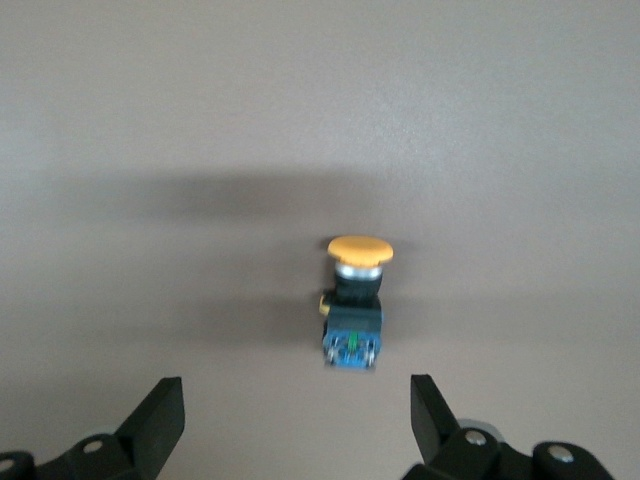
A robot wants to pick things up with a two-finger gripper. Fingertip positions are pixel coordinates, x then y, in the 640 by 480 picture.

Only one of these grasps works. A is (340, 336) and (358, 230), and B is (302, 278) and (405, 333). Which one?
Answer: B

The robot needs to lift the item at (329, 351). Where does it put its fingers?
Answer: [[304, 291], [396, 303]]

